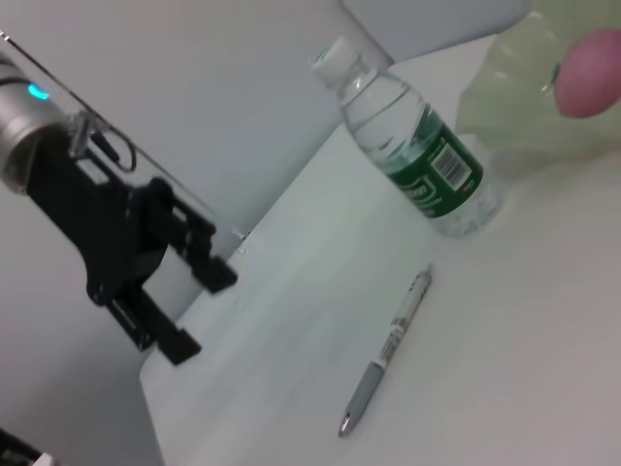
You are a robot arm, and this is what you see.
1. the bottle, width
Around 58 mm
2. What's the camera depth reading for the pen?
Around 432 mm
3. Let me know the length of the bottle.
Around 178 mm
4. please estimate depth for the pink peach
Around 395 mm
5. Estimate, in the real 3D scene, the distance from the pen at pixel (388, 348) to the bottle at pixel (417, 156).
Around 142 mm
